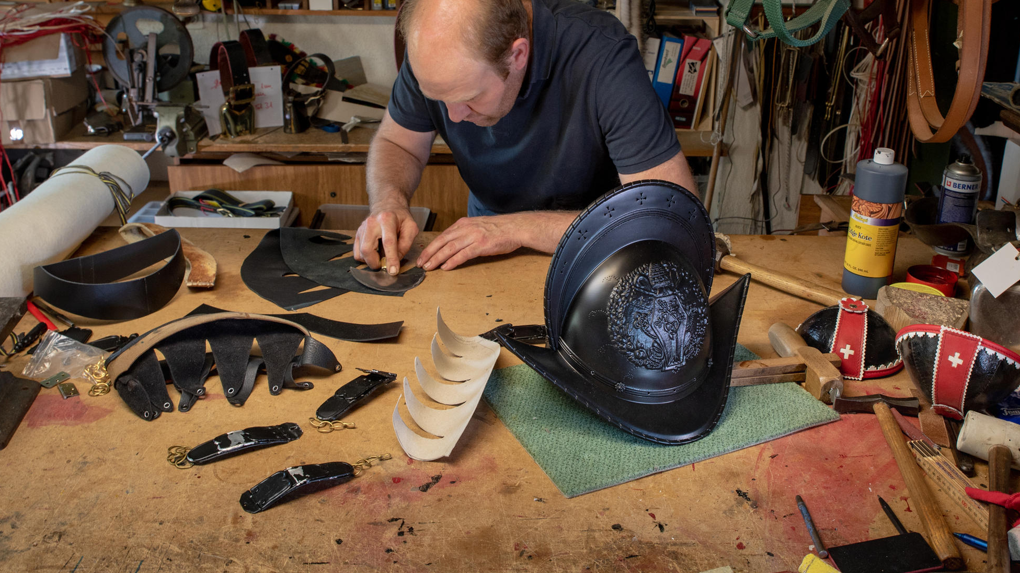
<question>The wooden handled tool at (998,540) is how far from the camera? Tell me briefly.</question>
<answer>From the lens, the wooden handled tool at (998,540) is about 107.8 centimeters away.</answer>
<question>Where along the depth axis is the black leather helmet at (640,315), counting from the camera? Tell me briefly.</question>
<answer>Measured from the camera, the black leather helmet at (640,315) is 127.6 centimeters away.</answer>
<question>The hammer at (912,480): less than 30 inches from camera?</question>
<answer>No.</answer>
